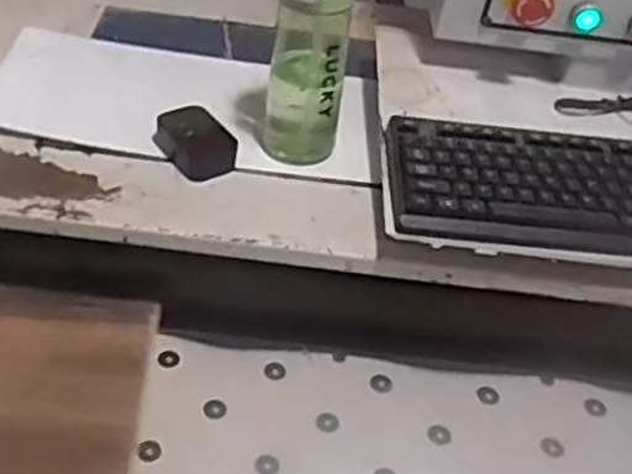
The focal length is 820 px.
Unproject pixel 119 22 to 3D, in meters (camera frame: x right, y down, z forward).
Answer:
(-0.237, -0.258, 0.962)

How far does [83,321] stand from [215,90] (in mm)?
273

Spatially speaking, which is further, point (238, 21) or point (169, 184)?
point (238, 21)

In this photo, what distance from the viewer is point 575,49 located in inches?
33.92

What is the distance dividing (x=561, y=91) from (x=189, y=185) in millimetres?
406

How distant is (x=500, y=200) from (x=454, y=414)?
197mm

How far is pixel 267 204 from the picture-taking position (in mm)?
754

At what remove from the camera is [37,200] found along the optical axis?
0.72 metres

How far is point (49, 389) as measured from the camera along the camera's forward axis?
712 millimetres

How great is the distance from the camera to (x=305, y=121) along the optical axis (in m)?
0.78

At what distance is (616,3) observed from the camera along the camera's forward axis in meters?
0.81

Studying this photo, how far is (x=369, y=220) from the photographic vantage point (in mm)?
764

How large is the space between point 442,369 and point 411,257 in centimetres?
13.6

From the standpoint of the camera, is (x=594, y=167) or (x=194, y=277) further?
(x=194, y=277)

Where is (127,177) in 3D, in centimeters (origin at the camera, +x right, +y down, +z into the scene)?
(-17.8, -5.6, 75.9)

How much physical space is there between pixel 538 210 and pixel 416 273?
0.12 meters

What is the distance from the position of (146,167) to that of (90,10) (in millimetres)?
305

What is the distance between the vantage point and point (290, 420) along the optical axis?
28.83 inches

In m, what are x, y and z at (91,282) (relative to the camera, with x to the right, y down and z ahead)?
(-0.269, 0.054, 0.968)

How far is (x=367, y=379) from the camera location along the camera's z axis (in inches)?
30.47
